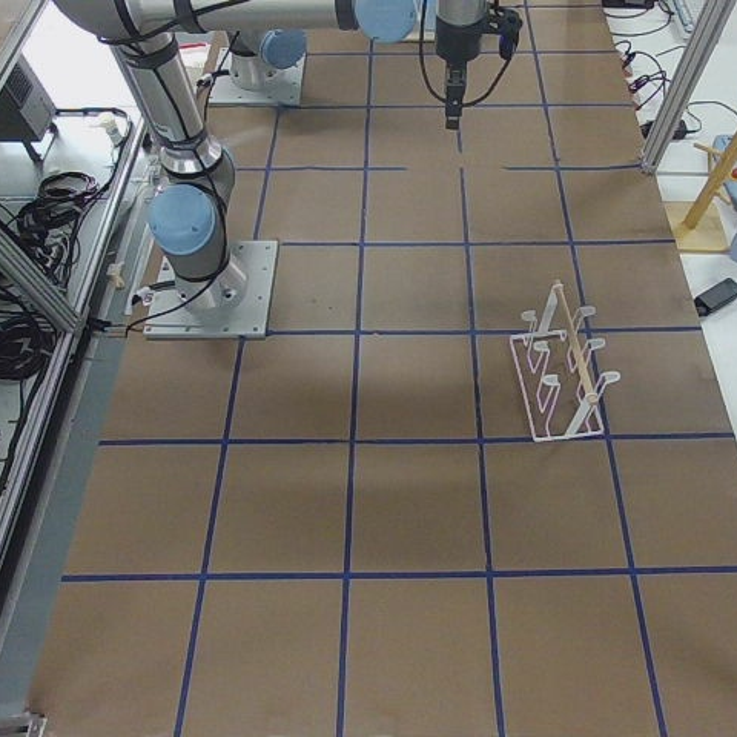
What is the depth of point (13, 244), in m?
1.673
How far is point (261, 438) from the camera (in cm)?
106.5
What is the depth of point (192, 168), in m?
1.062
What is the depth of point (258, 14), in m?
0.697
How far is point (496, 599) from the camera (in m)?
0.925
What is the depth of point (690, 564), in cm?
95.0
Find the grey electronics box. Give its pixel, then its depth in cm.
(25, 111), 220.0 cm
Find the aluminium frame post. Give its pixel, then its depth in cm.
(710, 29), 110.3 cm
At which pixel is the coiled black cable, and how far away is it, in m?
(11, 350), 1.939 m
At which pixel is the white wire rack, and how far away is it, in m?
(562, 390), 1.110 m
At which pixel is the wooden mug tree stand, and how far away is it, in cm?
(693, 226), 139.5 cm
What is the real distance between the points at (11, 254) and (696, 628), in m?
1.948
